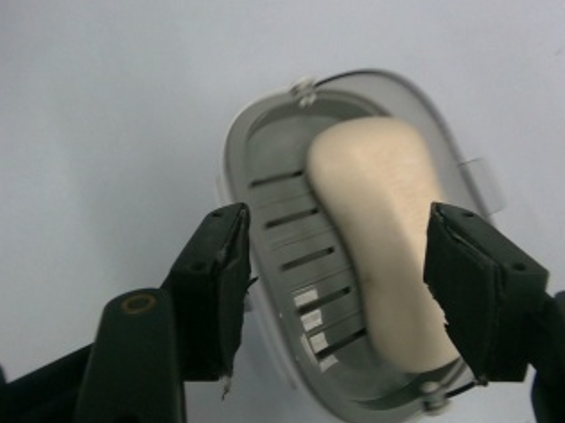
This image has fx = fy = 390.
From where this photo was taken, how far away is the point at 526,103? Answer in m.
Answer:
0.193
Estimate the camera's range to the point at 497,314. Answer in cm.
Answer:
6.9
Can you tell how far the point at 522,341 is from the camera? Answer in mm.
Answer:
68
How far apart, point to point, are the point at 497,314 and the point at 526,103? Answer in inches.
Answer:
6.7
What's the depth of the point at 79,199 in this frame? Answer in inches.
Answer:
7.8
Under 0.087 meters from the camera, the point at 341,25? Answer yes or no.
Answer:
no
